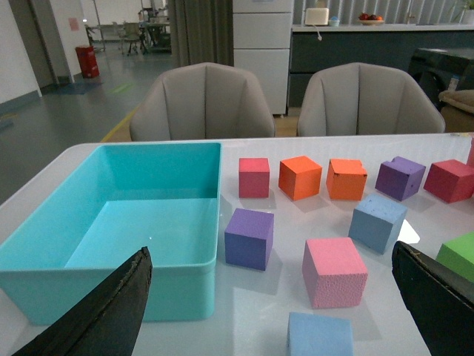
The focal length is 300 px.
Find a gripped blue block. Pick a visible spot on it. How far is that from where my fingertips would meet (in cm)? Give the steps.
Where the fingertips would meet: pixel (262, 244), depth ≈ 10.2 cm
Gripped blue block: pixel (378, 216), depth ≈ 42.2 cm
Forward = object depth - fingertip depth = 42.2 - 10.2 = 32.0 cm
Right of the fingertips ≈ 19.4 cm
Down from the fingertips ≈ 2.8 cm
Straight-line distance = sqrt(forward^2 + right^2 + down^2) = sqrt(32.0^2 + 19.4^2 + 2.8^2) = 37.5 cm
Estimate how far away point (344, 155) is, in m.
0.756
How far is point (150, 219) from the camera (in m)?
0.525
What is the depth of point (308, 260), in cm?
37.3
